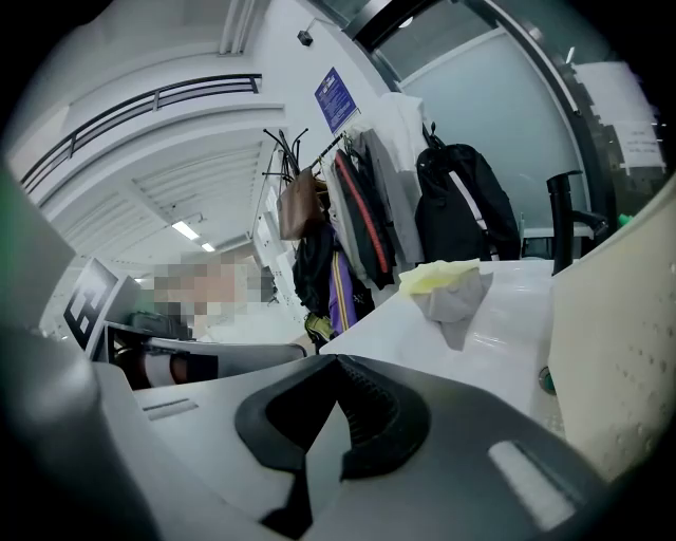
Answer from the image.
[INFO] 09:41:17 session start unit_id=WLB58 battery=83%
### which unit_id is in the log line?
WLB58

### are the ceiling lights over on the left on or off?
on

### Tell me the distance from the camera to point column 468, row 279.
27.9 centimetres

### Work out how far the spot near column 445, row 282 is from the camera's viewpoint.
29.9 centimetres

### Give me the range from the camera to point column 275, row 355.
9.4 centimetres

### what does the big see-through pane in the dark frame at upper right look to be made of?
glass

### Which is at less depth: point column 325, row 225 or point column 239, row 145?
Point column 325, row 225

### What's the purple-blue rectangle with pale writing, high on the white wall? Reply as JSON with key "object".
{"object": "poster"}

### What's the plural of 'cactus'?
The plural of 'cactus' is 'cacti', though 'cactuses' is also accepted.

